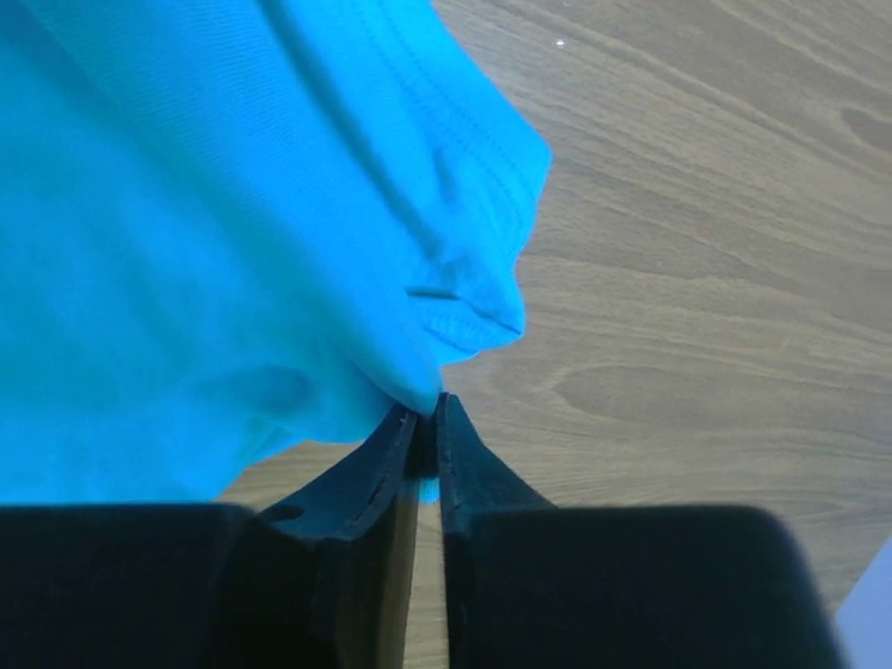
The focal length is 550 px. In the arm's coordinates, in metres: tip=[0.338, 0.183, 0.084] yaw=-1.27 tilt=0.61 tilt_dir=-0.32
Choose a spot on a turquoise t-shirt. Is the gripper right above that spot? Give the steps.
Turquoise t-shirt: at (268, 202)
Spot straight below the gripper: (429, 409)
Gap right in the image ≈ -0.031 m
Gap up in the image ≈ 0.054 m
Image right, in the arm's axes = (cos(yaw), sin(yaw)) = (cos(-1.27), sin(-1.27)) = (0.296, -0.955)
Image up, in the arm's axes = (-sin(yaw), cos(yaw)) = (0.955, 0.296)
Move = gap right * image right + gap up * image up = -0.031 * (0.296, -0.955) + 0.054 * (0.955, 0.296) = (0.042, 0.046) m
Goal = tip + move = (0.338, 0.183) + (0.042, 0.046) = (0.380, 0.229) m
Distance to move = sqrt(0.042^2 + 0.046^2) = 0.062 m
Lined up (within 0.02 m)? 0.062 >= 0.02, so no
